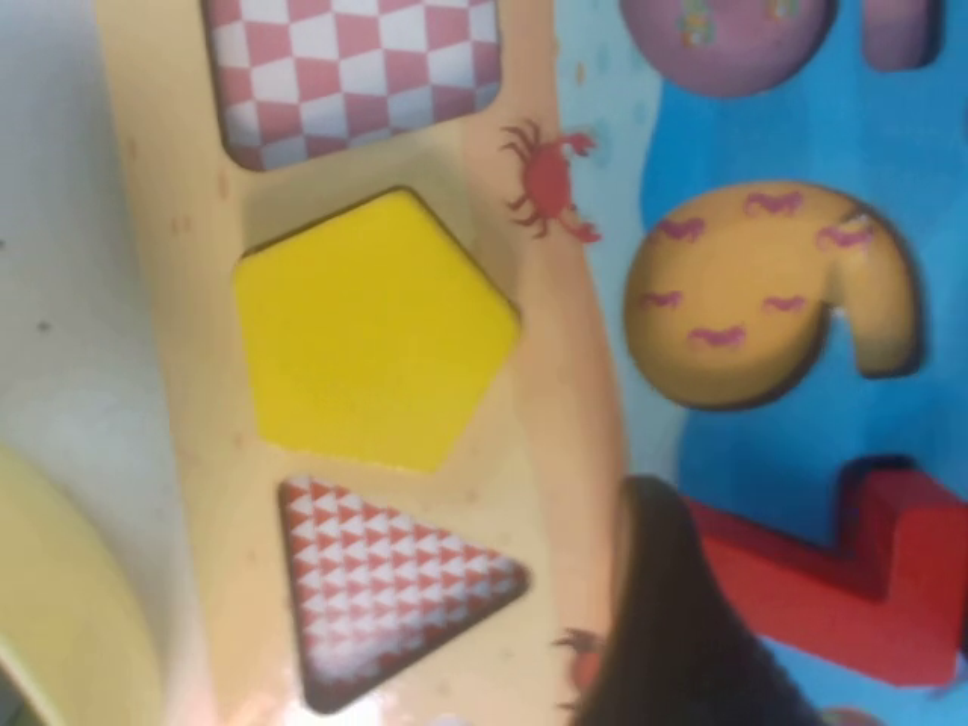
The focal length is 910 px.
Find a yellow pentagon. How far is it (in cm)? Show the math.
Location: (378, 333)
Edges: (320, 225), (431, 469)
Span in pixels = √((431 − 320)² + (469 − 225)²) = 268 px
Real span ≈ 3.4 cm
Distance from the camera = focal length × real span / span in pixels = 910 × 3.4 / 268 = 11.5 cm
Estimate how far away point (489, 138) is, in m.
0.114
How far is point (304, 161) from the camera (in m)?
0.115
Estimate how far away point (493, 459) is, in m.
0.124
